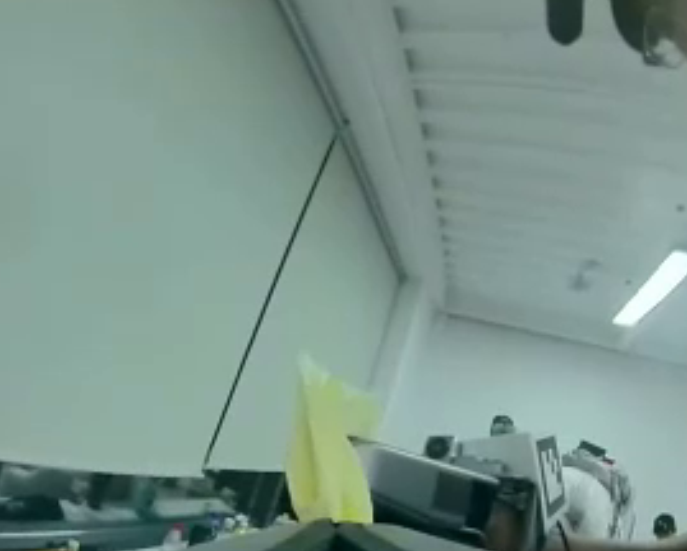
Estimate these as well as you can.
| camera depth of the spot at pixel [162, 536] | 50.7 inches |
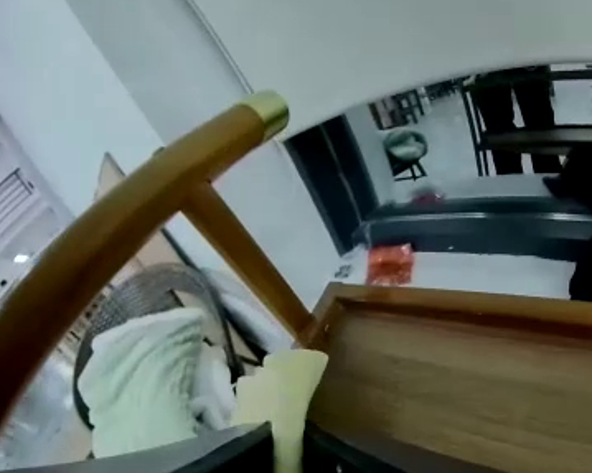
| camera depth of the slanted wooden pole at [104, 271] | 3.1 inches |
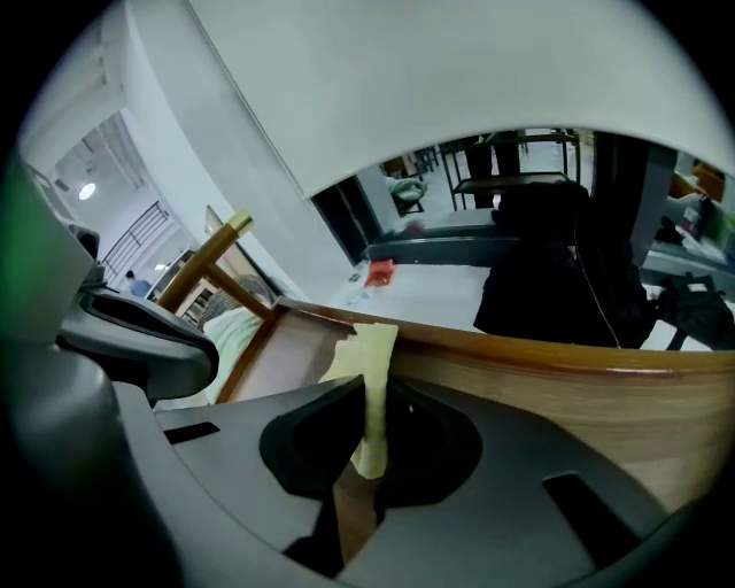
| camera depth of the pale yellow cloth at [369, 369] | 4.3 inches |
